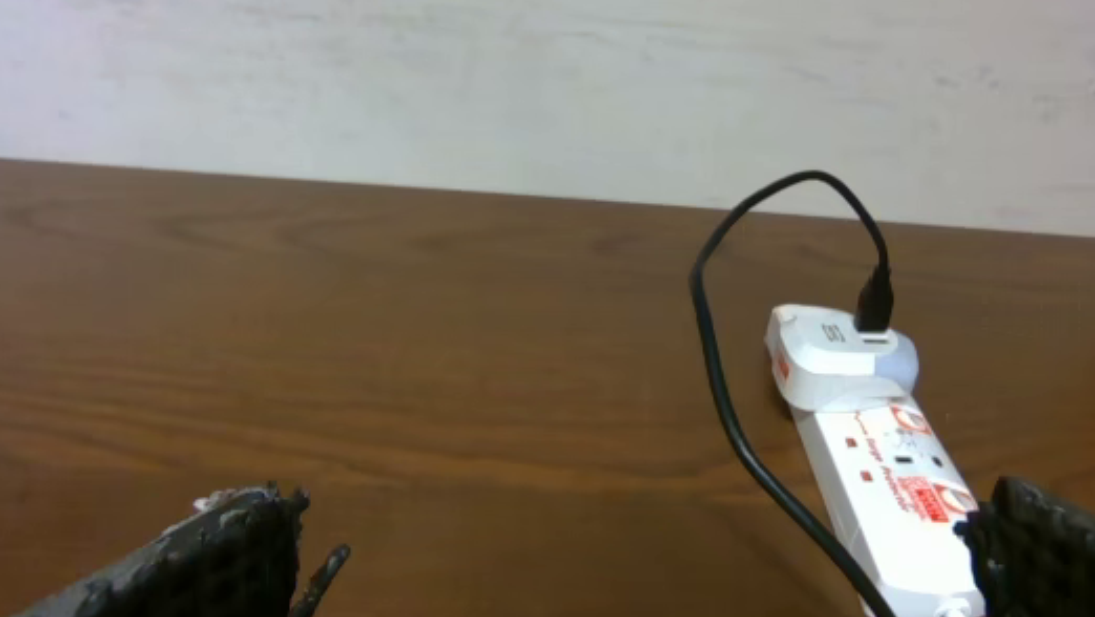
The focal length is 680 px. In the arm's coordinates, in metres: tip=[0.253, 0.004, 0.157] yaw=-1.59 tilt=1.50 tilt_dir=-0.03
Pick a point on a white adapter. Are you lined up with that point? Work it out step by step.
White adapter: pixel (829, 355)
Spot straight below the gripper: below the image
Offset right in the image ≈ 0.110 m
Offset up in the image ≈ 0.222 m
Image right, in the arm's axes = (cos(yaw), sin(yaw)) = (cos(-1.59), sin(-1.59)) = (-0.019, -1.000)
Image up, in the arm's axes = (-sin(yaw), cos(yaw)) = (1.000, -0.019)
Move = offset right × image right + offset up × image up = 0.110 × (-0.019, -1.000) + 0.222 × (1.000, -0.019) = (0.220, -0.114) m
New position = tip + move = (0.253, 0.004) + (0.220, -0.114) = (0.473, -0.110) m
Distance to move = √(0.220² + (-0.114)²) = 0.248 m
Lined up (within 0.02 m)? 0.248 ≥ 0.02, so no
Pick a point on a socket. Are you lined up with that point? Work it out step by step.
Socket: pixel (894, 483)
Spot straight below the gripper: below the image
Offset right in the image ≈ 0.133 m
Offset up in the image ≈ 0.167 m
Image right, in the arm's axes = (cos(yaw), sin(yaw)) = (cos(-1.59), sin(-1.59)) = (-0.019, -1.000)
Image up, in the arm's axes = (-sin(yaw), cos(yaw)) = (1.000, -0.019)
Move = offset right × image right + offset up × image up = 0.133 × (-0.019, -1.000) + 0.167 × (1.000, -0.019) = (0.164, -0.136) m
New position = tip + move = (0.253, 0.004) + (0.164, -0.136) = (0.417, -0.132) m
Distance to move = √(0.164² + (-0.136)²) = 0.213 m
Lined up (within 0.02 m)? 0.213 ≥ 0.02, so no
